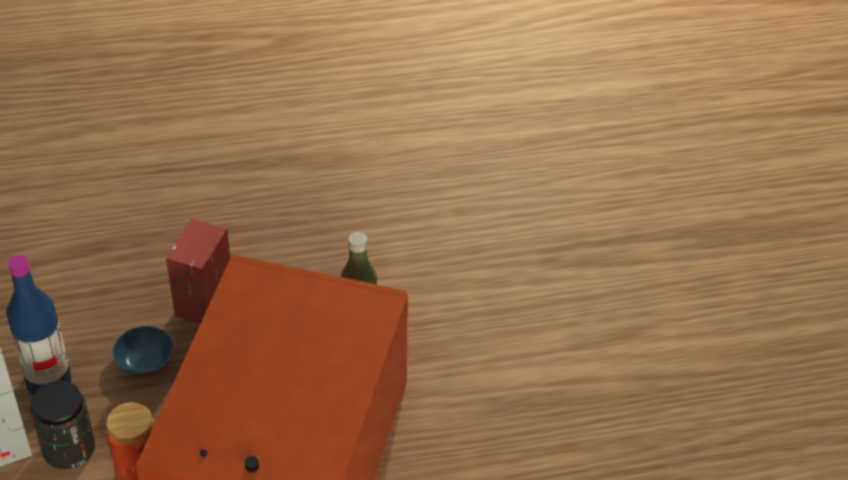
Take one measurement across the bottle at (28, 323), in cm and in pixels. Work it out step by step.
True size ≈ 7.4 cm
Edge pixels: (10, 328), (56, 316)
Size in pixels = √((56 − 10)² + (328 − 316)²) = 48 px
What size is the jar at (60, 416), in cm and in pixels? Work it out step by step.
True size ≈ 14.6 cm
Edge pixels: (52, 382), (73, 467)
Size in pixels = √((73 − 52)² + (467 − 382)²) = 88 px
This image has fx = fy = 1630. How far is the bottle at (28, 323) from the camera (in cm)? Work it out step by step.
Depth = focal length × true size ÷ size in pixels = 1630 × 7.4 ÷ 48 = 251.3 cm
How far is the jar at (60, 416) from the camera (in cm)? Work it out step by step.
Depth = focal length × true size ÷ size in pixels = 1630 × 14.6 ÷ 88 = 270.4 cm
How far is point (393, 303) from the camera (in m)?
2.549
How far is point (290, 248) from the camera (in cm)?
292.8
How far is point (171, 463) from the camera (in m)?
2.344
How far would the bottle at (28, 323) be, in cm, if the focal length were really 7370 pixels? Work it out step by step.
Depth = focal length × true size ÷ size in pixels = 7370 × 7.4 ÷ 48 = 1136.2 cm
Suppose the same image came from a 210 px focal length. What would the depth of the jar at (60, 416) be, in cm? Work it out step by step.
Depth = focal length × true size ÷ size in pixels = 210 × 14.6 ÷ 88 = 34.8 cm
